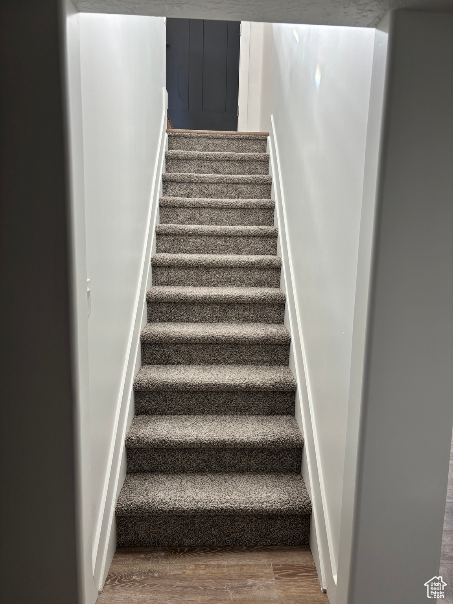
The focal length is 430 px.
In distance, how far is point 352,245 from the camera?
1.35 meters

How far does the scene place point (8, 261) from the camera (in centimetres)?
105

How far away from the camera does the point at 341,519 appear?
1350mm

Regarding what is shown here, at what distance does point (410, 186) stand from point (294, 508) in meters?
1.27

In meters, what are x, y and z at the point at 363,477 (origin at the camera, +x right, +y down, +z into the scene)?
(0.38, 0.49, 1.19)

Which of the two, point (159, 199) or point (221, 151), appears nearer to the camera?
point (159, 199)

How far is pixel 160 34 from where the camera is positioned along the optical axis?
3.07 m

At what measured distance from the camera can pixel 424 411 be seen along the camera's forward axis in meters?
1.16

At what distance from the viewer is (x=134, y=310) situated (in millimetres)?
2084

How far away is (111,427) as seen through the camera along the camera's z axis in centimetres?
166

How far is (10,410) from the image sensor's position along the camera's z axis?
3.59 feet

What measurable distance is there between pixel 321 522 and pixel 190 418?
2.37 feet

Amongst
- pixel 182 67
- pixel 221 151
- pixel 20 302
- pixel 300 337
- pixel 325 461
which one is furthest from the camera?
pixel 182 67

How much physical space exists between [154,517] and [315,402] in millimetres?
787

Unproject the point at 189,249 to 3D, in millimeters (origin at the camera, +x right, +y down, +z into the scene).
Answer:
(-231, -332, 2689)

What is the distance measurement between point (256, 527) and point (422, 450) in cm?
83

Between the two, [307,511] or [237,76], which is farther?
[237,76]

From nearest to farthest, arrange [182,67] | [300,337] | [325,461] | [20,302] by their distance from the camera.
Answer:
[20,302] → [325,461] → [300,337] → [182,67]

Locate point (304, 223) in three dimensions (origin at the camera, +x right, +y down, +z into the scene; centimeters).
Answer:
(38, -38, 206)

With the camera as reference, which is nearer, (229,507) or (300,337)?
(229,507)

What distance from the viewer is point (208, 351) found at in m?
2.21

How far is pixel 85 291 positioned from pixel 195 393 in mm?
996

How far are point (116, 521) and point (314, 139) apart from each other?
1.78 meters
